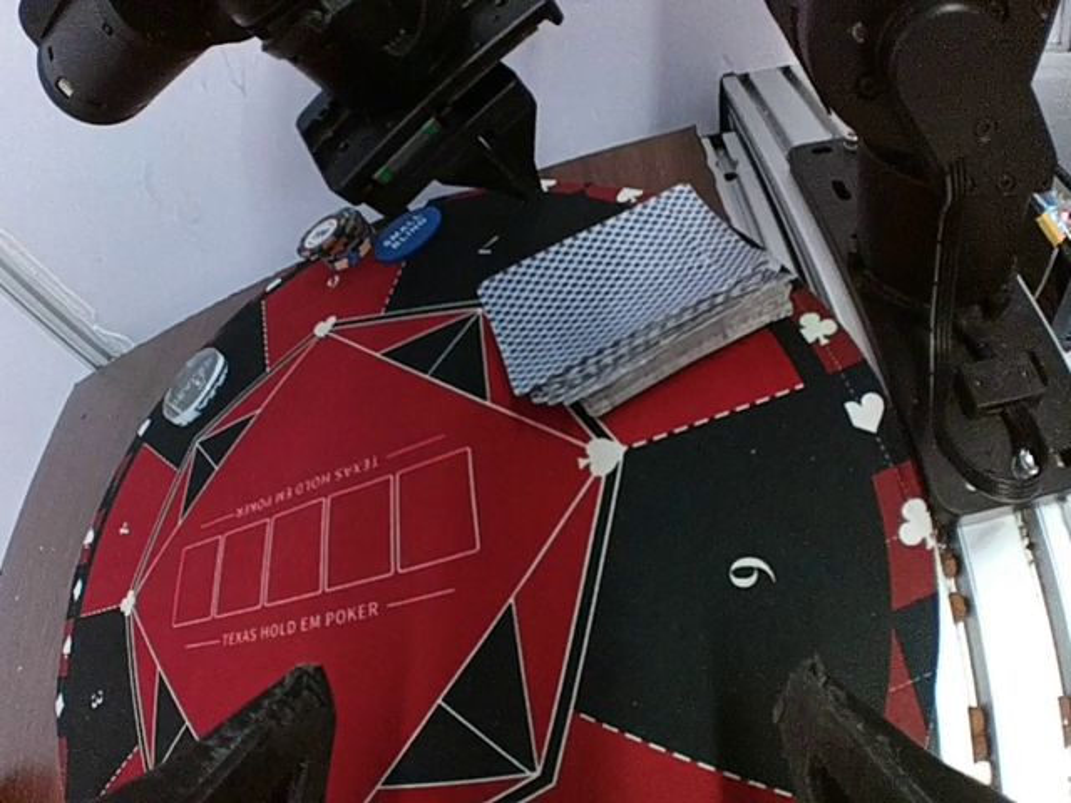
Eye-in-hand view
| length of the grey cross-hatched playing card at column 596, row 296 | 10 cm |
